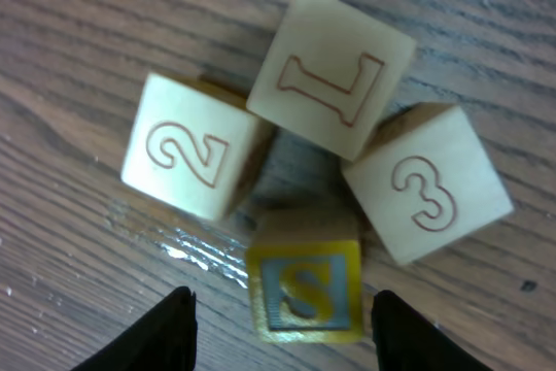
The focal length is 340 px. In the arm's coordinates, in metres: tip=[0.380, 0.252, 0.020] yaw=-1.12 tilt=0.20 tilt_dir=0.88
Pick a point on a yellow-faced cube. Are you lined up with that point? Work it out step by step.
Yellow-faced cube: pixel (303, 253)
Where the gripper would land: (291, 306)
Gap right in the image ≈ 0.002 m
Gap up in the image ≈ 0.019 m
Image right, in the arm's axes = (cos(yaw), sin(yaw)) = (cos(-1.12), sin(-1.12)) = (0.436, -0.900)
Image up, in the arm's axes = (-sin(yaw), cos(yaw)) = (0.900, 0.436)
Move = gap right × image right + gap up × image up = 0.002 × (0.436, -0.900) + 0.019 × (0.900, 0.436) = (0.018, 0.006) m
New position = tip + move = (0.380, 0.252) + (0.018, 0.006) = (0.398, 0.258) m
Length of the move = √(0.018² + 0.006²) = 0.019 m
Lined up (within 0.02 m)? 0.019 < 0.02, so yes
